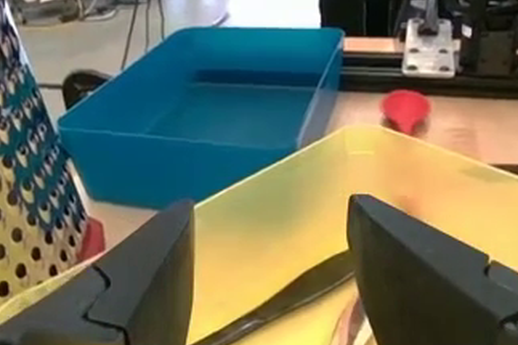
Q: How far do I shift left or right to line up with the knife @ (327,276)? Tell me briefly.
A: The side offset from the fingertips to the knife @ (327,276) works out to 54mm right.
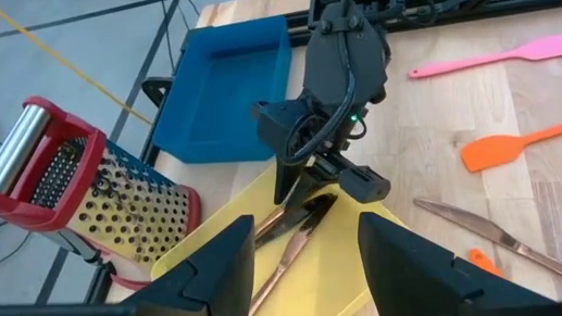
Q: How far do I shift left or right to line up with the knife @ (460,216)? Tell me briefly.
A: The side offset from the fingertips to the knife @ (460,216) works out to 204mm right.
